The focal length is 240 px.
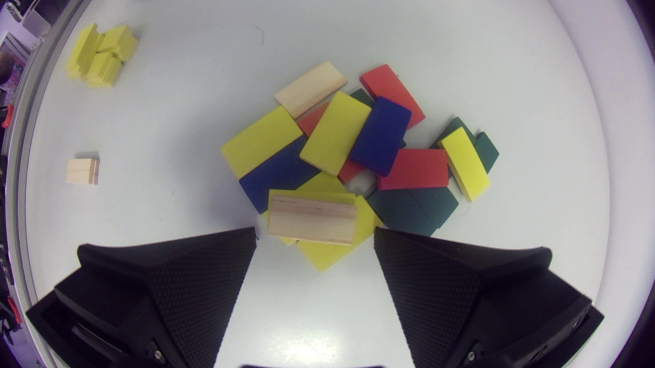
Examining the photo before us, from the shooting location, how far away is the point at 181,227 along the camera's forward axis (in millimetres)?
116

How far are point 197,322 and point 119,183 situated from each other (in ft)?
0.392

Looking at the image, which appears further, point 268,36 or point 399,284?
point 268,36

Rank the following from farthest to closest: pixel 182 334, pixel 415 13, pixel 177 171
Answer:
pixel 415 13 → pixel 177 171 → pixel 182 334

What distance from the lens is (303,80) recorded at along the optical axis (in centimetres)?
12.6

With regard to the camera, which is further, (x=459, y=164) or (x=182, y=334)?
(x=459, y=164)

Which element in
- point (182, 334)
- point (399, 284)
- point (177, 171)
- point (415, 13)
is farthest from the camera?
point (415, 13)

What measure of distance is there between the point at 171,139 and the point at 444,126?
0.172m

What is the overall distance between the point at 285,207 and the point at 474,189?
0.356ft

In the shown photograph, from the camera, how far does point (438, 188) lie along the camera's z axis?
0.125 meters

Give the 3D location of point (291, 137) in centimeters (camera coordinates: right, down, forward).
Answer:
(-1.9, -2.4, 12.1)

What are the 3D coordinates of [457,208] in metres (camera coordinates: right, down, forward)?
(0.082, 0.016, 0.132)

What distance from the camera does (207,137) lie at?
0.122m

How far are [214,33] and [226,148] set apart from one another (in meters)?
0.092

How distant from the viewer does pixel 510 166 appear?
14.0cm

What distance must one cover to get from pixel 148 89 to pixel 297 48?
0.359ft

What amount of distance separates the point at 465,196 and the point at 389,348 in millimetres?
106

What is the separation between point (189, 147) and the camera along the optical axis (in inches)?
4.75

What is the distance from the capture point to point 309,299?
120 mm

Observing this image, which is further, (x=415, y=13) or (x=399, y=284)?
(x=415, y=13)

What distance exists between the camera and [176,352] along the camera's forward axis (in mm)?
46

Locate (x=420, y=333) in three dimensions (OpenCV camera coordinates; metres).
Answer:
(0.035, 0.055, 0.070)

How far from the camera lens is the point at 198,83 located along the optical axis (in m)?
0.125
